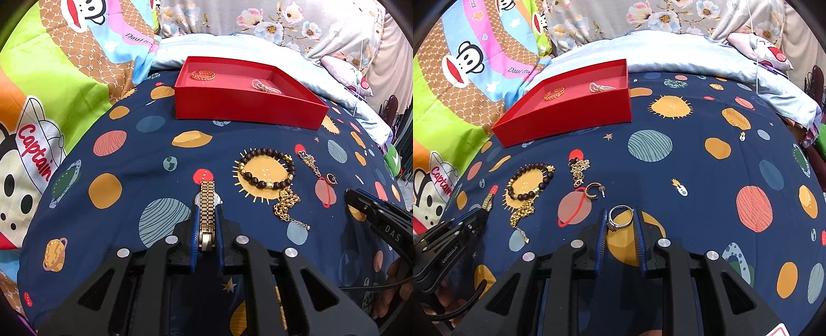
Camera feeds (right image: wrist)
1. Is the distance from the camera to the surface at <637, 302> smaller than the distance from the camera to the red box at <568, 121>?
Yes.
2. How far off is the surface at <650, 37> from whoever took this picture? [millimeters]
719
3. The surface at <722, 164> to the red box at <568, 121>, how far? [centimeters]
19.9
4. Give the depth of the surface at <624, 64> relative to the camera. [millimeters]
330
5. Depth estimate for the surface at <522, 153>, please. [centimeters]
20.8
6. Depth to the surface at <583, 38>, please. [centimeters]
84.0
